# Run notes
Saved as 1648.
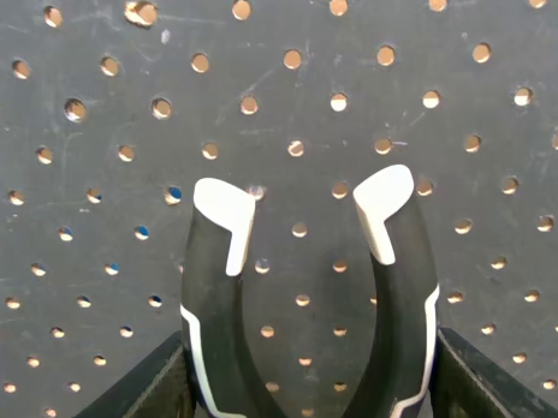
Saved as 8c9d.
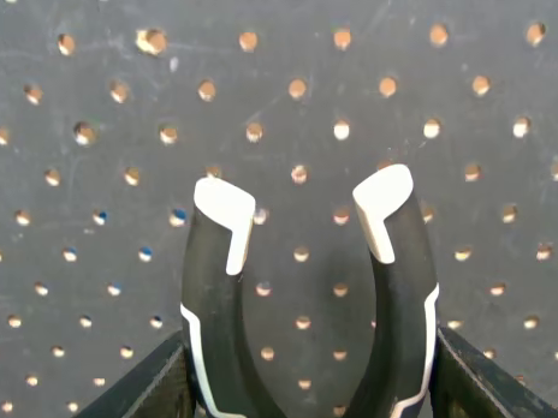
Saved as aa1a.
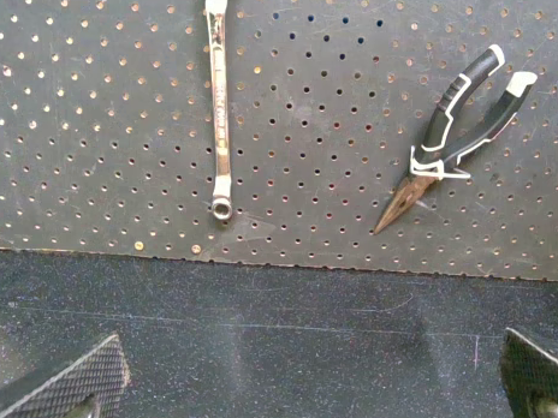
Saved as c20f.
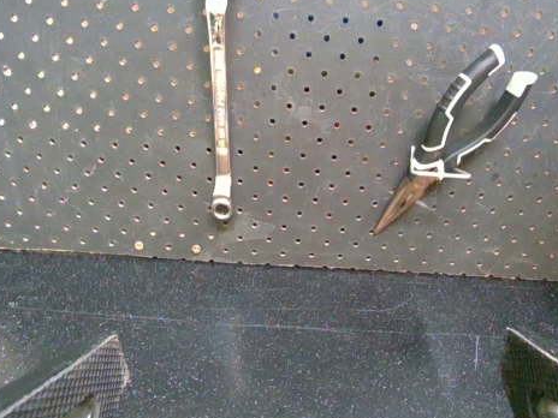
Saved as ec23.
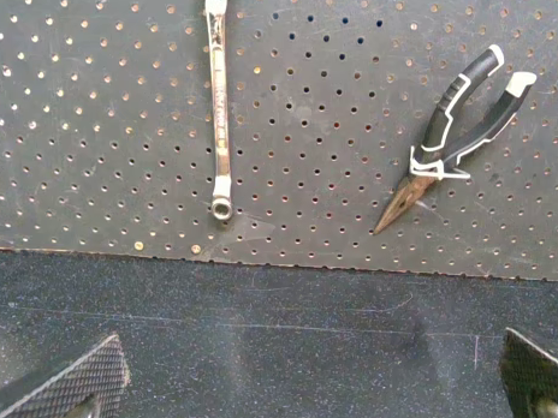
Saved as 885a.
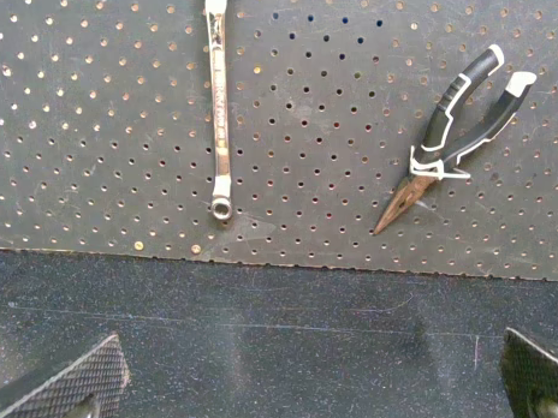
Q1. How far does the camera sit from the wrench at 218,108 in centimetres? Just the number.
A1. 30.6

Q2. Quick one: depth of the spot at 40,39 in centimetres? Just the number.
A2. 30.4

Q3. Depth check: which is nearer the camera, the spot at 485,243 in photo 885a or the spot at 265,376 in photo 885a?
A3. spot at 265,376 in photo 885a

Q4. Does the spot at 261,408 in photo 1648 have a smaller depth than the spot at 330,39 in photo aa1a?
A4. yes

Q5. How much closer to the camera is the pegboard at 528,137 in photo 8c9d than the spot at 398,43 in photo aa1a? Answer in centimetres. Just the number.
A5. 18.1

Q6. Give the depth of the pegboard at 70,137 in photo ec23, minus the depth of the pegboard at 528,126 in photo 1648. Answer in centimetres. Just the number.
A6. 22.4

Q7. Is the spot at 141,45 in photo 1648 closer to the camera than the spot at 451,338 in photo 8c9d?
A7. no

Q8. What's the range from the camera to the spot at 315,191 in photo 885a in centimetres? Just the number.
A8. 33.2

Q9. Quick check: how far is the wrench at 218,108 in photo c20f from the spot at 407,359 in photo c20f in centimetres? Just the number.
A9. 23.3

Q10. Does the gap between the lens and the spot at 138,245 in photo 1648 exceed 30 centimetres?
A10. no

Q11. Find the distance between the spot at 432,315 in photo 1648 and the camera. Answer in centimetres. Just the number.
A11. 8.0

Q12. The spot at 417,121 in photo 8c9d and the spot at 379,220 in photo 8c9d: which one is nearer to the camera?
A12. spot at 379,220 in photo 8c9d

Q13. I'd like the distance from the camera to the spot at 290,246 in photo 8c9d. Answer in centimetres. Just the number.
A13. 12.4

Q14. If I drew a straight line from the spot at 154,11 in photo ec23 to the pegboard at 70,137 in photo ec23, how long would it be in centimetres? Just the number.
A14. 12.4

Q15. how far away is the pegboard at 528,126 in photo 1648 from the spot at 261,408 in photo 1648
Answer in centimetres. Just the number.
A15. 10.3

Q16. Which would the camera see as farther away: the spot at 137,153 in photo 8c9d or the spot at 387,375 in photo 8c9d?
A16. spot at 137,153 in photo 8c9d

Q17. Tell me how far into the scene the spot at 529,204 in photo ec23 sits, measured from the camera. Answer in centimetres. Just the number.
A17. 32.4

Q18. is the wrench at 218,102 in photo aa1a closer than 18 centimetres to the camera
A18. no

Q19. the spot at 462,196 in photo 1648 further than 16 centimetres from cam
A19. no

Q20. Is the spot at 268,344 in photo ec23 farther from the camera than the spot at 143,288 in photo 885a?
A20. no

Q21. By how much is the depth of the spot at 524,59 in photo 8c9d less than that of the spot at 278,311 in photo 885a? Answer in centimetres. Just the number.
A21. 21.0

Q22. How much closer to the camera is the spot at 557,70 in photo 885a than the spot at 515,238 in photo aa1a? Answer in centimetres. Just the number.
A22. 5.0

